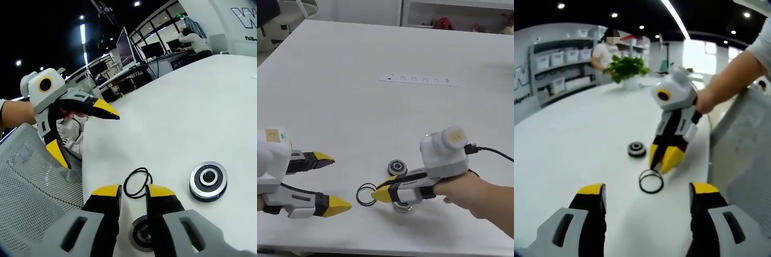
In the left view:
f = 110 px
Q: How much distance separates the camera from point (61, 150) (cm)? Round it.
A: 13
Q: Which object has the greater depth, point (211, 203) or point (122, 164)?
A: point (122, 164)
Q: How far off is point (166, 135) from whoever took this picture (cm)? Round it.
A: 19
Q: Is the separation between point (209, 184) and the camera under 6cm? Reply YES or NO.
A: NO.
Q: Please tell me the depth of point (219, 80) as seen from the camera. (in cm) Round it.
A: 26
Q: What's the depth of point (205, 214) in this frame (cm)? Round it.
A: 7
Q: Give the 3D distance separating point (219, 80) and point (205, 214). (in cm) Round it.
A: 38
